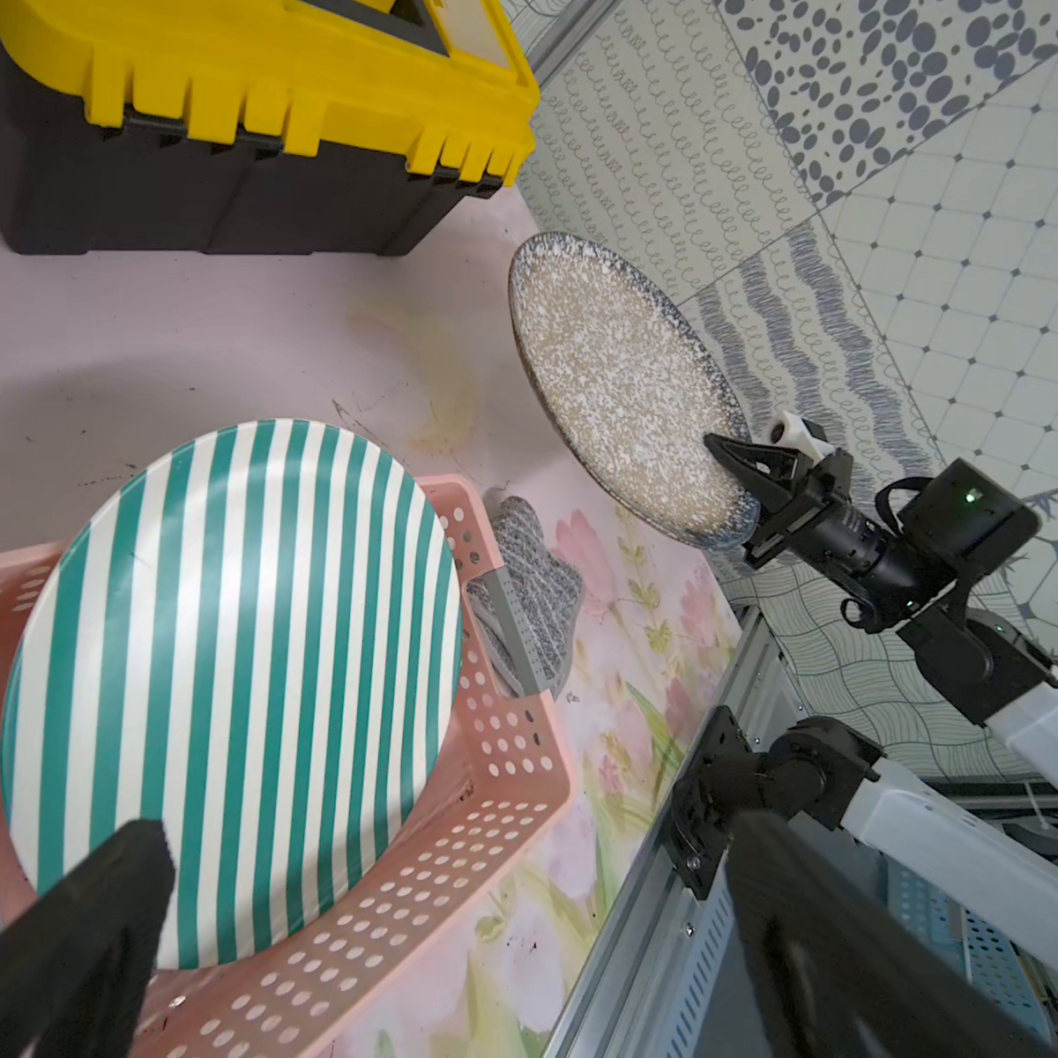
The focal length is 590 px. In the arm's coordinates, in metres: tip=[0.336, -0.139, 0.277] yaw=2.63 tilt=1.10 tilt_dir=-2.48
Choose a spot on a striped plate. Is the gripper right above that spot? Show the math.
Striped plate: pixel (241, 655)
Spot straight below the gripper: (118, 859)
Error right in the picture: about 0.022 m
Error up in the picture: about 0.079 m
Picture right, in the arm's axes = (cos(yaw), sin(yaw)) = (cos(2.63), sin(2.63)) = (-0.872, 0.490)
Picture up, in the arm's axes = (-sin(yaw), cos(yaw)) = (-0.490, -0.872)
Move = error right * picture right + error up * picture up = 0.022 * (-0.872, 0.490) + 0.079 * (-0.490, -0.872) = (-0.058, -0.058) m
Target = tip + move = (0.336, -0.139) + (-0.058, -0.058) = (0.278, -0.197) m
Distance to move = sqrt((-0.058)^2 + (-0.058)^2) = 0.082 m
Lined up (within 0.02 m)? 0.082 >= 0.02, so no
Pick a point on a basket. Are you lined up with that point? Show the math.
Basket: pixel (270, 1004)
Spot straight below the gripper: (118, 859)
Error right in the picture: about 0.065 m
Error up in the picture: about -0.053 m
Picture right, in the arm's axes = (cos(yaw), sin(yaw)) = (cos(2.63), sin(2.63)) = (-0.872, 0.490)
Picture up, in the arm's axes = (-sin(yaw), cos(yaw)) = (-0.490, -0.872)
Move = error right * picture right + error up * picture up = 0.065 * (-0.872, 0.490) + (-0.053) * (-0.490, -0.872) = (-0.031, 0.078) m
Target = tip + move = (0.336, -0.139) + (-0.031, 0.078) = (0.305, -0.061) m
Distance to move = sqrt((-0.031)^2 + 0.078^2) = 0.084 m
Lined up (within 0.02 m)? 0.084 >= 0.02, so no
